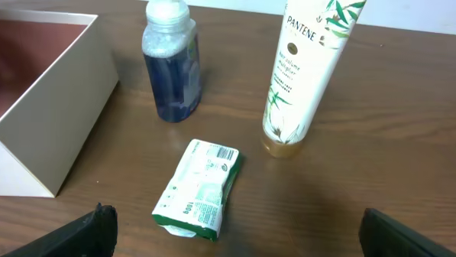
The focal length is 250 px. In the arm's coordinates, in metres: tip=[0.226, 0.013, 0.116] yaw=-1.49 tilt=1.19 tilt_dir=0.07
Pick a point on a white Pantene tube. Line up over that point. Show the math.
White Pantene tube: at (308, 69)
Where the gripper would land: below the image
Error right in the image ≈ 0.055 m
Error up in the image ≈ 0.129 m
Image right, in the arm's axes = (cos(yaw), sin(yaw)) = (cos(-1.49), sin(-1.49)) = (0.081, -0.997)
Image up, in the arm's axes = (-sin(yaw), cos(yaw)) = (0.997, 0.081)
Move = error right × image right + error up × image up = 0.055 × (0.081, -0.997) + 0.129 × (0.997, 0.081) = (0.133, -0.044) m
Goal = tip + move = (0.226, 0.013) + (0.133, -0.044) = (0.359, -0.031) m
Distance to move = √(0.133² + (-0.044)²) = 0.140 m
Lined up to begin with (within 0.02 m)? 0.140 ≥ 0.02, so no
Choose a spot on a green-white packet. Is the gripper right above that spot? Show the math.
Green-white packet: at (198, 190)
Where the gripper would land: below the image
Error right in the image ≈ -0.029 m
Error up in the image ≈ 0.072 m
Image right, in the arm's axes = (cos(yaw), sin(yaw)) = (cos(-1.49), sin(-1.49)) = (0.081, -0.997)
Image up, in the arm's axes = (-sin(yaw), cos(yaw)) = (0.997, 0.081)
Move = error right × image right + error up × image up = -0.029 × (0.081, -0.997) + 0.072 × (0.997, 0.081) = (0.069, 0.035) m
Goal = tip + move = (0.226, 0.013) + (0.069, 0.035) = (0.295, 0.048) m
Distance to move = √(0.069² + 0.035²) = 0.077 m
Lined up (within 0.02 m)? 0.077 ≥ 0.02, so no
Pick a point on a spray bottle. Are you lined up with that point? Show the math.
Spray bottle: at (172, 69)
Where the gripper would land: below the image
Error right in the image ≈ -0.065 m
Error up in the image ≈ 0.180 m
Image right, in the arm's axes = (cos(yaw), sin(yaw)) = (cos(-1.49), sin(-1.49)) = (0.081, -0.997)
Image up, in the arm's axes = (-sin(yaw), cos(yaw)) = (0.997, 0.081)
Move = error right × image right + error up × image up = -0.065 × (0.081, -0.997) + 0.180 × (0.997, 0.081) = (0.174, 0.079) m
Goal = tip + move = (0.226, 0.013) + (0.174, 0.079) = (0.400, 0.092) m
Distance to move = √(0.174² + 0.079²) = 0.191 m
Lined up (within 0.02 m)? 0.191 ≥ 0.02, so no
